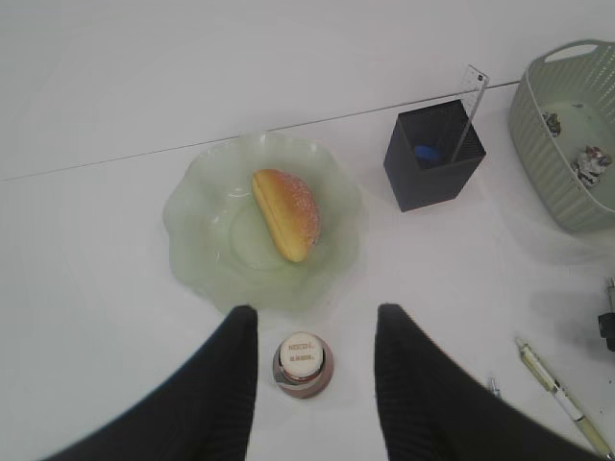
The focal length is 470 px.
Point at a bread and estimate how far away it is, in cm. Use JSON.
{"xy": [285, 214], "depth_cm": 50.5}
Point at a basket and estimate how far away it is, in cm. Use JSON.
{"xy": [553, 144], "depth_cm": 50.6}
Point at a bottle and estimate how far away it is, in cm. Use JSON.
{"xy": [303, 363], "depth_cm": 34.9}
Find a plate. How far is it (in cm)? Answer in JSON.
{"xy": [197, 231], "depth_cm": 53.1}
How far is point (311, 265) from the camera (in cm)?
53.2
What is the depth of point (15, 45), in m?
0.680
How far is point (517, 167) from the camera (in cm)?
59.3
